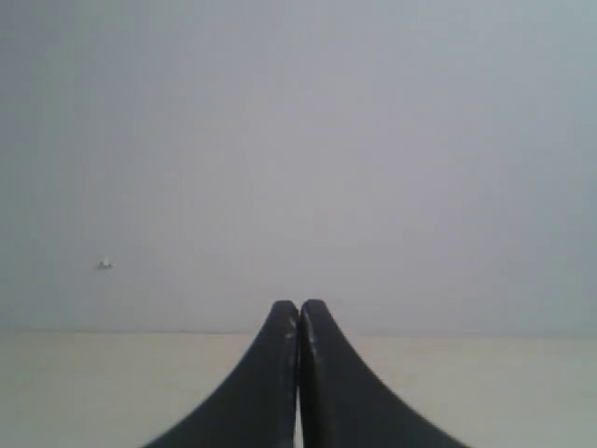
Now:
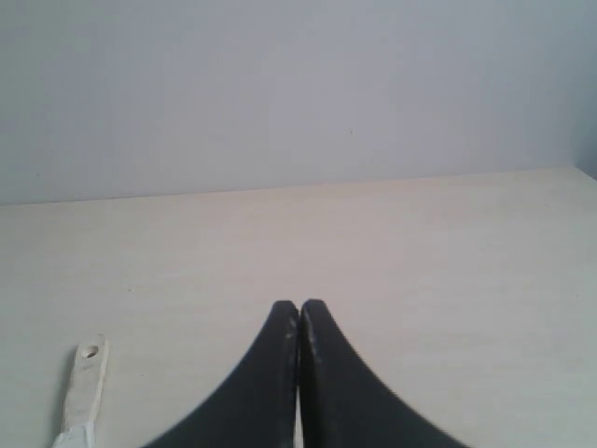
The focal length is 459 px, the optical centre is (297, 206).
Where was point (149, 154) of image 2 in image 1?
[262, 297]
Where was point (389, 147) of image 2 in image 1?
[494, 307]
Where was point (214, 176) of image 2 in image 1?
hidden
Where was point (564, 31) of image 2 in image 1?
out of view
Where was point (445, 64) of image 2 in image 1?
[554, 235]
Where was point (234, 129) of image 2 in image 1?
[340, 280]
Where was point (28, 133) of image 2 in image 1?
[164, 275]
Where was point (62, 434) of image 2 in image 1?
out of view
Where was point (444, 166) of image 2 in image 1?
[555, 329]
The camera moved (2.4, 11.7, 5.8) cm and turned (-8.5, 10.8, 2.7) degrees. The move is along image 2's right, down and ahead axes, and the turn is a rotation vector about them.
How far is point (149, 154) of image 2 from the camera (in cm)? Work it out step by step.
Same point in image 1: (262, 297)
Lens distortion: small
Without the rotation = (262, 297) rotated by (8.5, -10.8, -2.7) degrees = (177, 233)
Disparity in y = 233 - 154 = 79 px
Pixels from centre = 233 - 206 = 27 px
Depth = (focal length * move down - pixels from centre * move ahead) / disparity = (459 * 11.7 - 27 * 5.8) / 79 = (5370.3 - 156.6) / 79 = 5213.7 / 79 = 66.0 cm
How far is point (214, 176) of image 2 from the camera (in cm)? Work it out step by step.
Same point in image 1: hidden, so can't triangulate
Depth ~ 68.5 cm
